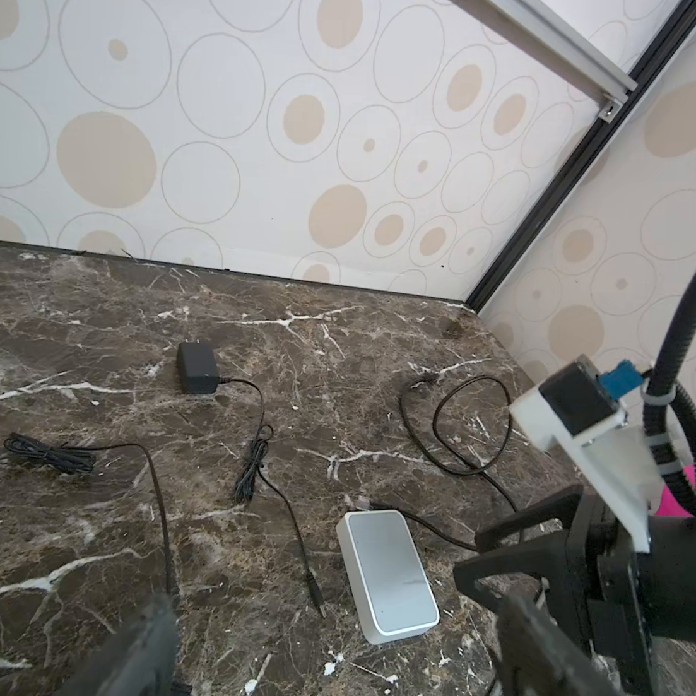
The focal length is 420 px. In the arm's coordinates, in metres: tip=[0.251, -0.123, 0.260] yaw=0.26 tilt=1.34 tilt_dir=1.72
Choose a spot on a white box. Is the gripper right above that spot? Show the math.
White box: at (390, 587)
Spot straight below the gripper: below the picture
Offset right in the picture ≈ 0.160 m
Offset up in the picture ≈ 0.129 m
Picture right, in the arm's axes = (cos(yaw), sin(yaw)) = (cos(0.26), sin(0.26)) = (0.966, 0.257)
Picture up, in the arm's axes = (-sin(yaw), cos(yaw)) = (-0.257, 0.966)
Move = offset right × picture right + offset up × picture up = 0.160 × (0.966, 0.257) + 0.129 × (-0.257, 0.966) = (0.121, 0.166) m
Target = tip + move = (0.251, -0.123) + (0.121, 0.166) = (0.372, 0.043) m
Length of the move = √(0.121² + 0.166²) = 0.205 m
Lined up (within 0.02 m)? 0.205 ≥ 0.02, so no
